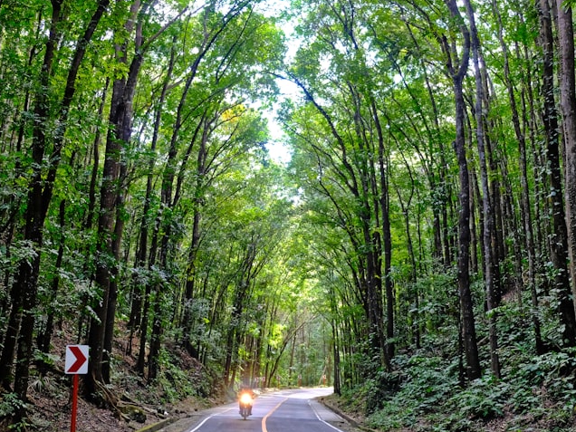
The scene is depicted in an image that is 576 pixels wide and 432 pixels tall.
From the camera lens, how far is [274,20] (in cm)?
1898

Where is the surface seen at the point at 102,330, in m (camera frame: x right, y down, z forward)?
(-5.07, 3.11, 14.09)

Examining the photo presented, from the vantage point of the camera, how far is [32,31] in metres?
12.4

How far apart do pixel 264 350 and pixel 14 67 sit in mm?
52508

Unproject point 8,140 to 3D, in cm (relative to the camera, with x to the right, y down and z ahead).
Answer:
(-939, -253, 1691)

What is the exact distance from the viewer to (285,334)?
69.1 meters

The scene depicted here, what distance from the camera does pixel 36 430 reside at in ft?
32.5

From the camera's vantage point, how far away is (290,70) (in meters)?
21.0

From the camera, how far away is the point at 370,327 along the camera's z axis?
79.8ft

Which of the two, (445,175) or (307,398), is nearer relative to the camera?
(445,175)

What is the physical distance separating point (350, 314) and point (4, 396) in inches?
1108

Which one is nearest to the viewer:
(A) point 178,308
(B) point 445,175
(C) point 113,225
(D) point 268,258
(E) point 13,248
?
(E) point 13,248

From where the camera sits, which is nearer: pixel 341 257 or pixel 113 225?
pixel 113 225

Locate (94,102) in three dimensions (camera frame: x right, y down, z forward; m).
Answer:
(-5.49, -3.21, 14.44)

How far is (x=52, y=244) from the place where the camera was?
10.9m

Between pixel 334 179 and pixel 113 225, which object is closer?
pixel 113 225

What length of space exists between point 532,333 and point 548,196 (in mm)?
4632

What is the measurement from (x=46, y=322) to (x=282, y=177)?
18.1 m

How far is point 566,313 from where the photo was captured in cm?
1173

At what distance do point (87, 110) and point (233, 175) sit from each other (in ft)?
50.1

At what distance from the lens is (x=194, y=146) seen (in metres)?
24.2

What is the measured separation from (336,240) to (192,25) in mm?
14611

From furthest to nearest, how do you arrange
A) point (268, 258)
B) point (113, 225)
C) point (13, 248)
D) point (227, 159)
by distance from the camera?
point (268, 258)
point (227, 159)
point (113, 225)
point (13, 248)
